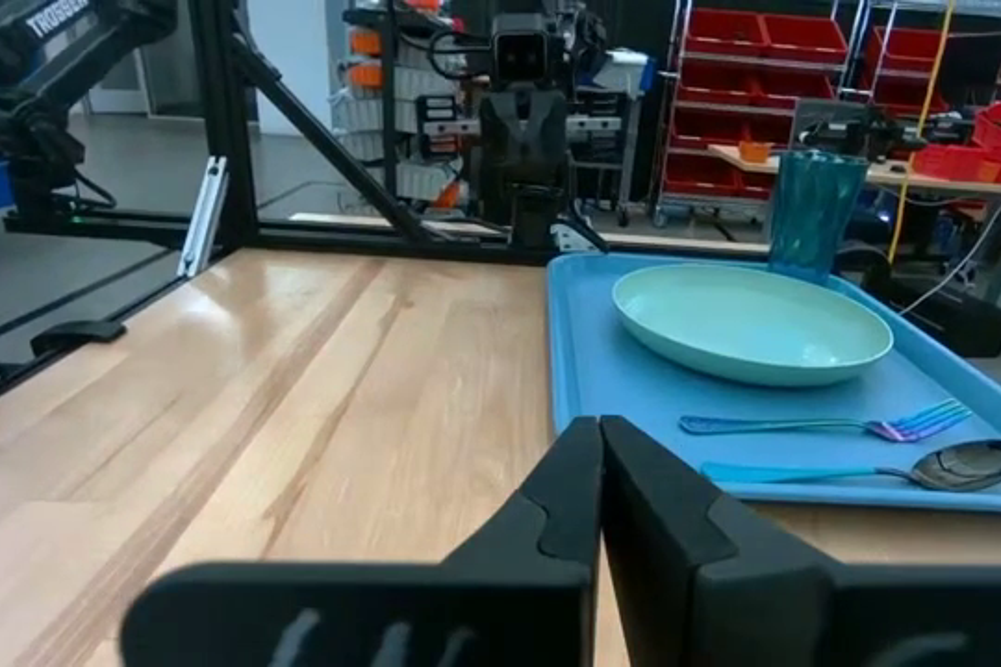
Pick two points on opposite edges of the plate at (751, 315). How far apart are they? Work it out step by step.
Real size ~ 23.7 cm
Edges: (613, 297), (886, 351)
Size in pixels = sqrt((886 - 613)**2 + (351 - 297)**2) = 278 px
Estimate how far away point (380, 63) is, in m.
2.500
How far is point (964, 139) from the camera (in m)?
2.585
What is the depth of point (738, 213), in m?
3.977
